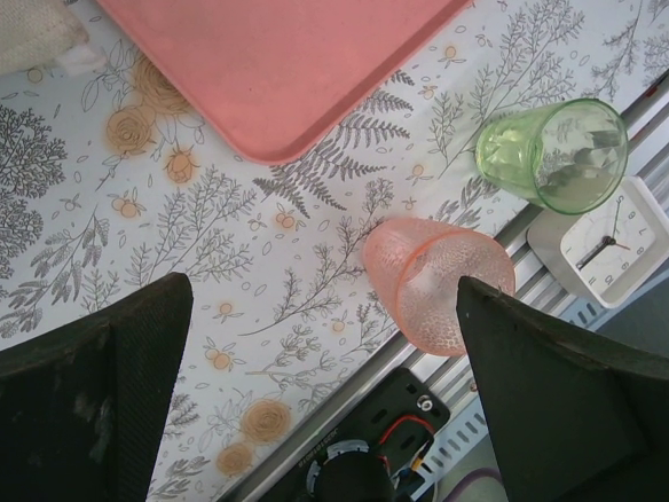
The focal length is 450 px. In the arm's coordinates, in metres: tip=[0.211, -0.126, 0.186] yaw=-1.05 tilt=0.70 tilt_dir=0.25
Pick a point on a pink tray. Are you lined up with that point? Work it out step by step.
Pink tray: at (273, 40)
Spot straight below the gripper: (271, 206)
Error right in the picture ≈ 0.004 m
Error up in the picture ≈ 0.111 m
Picture right, in the arm's axes = (cos(yaw), sin(yaw)) = (cos(-1.05), sin(-1.05)) = (0.498, -0.867)
Picture up, in the arm's axes = (-sin(yaw), cos(yaw)) = (0.867, 0.498)
Move = error right * picture right + error up * picture up = 0.004 * (0.498, -0.867) + 0.111 * (0.867, 0.498) = (0.098, 0.052) m
Goal = tip + move = (0.211, -0.126) + (0.098, 0.052) = (0.309, -0.074) m
Distance to move = sqrt(0.098^2 + 0.052^2) = 0.111 m
Lined up (within 0.02 m)? 0.111 >= 0.02, so no
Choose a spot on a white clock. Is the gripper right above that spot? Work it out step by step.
White clock: at (601, 252)
Spot straight below the gripper: (271, 206)
Error right in the picture ≈ 0.263 m
Error up in the picture ≈ -0.045 m
Picture right, in the arm's axes = (cos(yaw), sin(yaw)) = (cos(-1.05), sin(-1.05)) = (0.498, -0.867)
Picture up, in the arm's axes = (-sin(yaw), cos(yaw)) = (0.867, 0.498)
Move = error right * picture right + error up * picture up = 0.263 * (0.498, -0.867) + (-0.045) * (0.867, 0.498) = (0.092, -0.250) m
Goal = tip + move = (0.211, -0.126) + (0.092, -0.250) = (0.303, -0.376) m
Distance to move = sqrt(0.092^2 + (-0.250)^2) = 0.266 m
Lined up (within 0.02 m)? 0.266 >= 0.02, so no
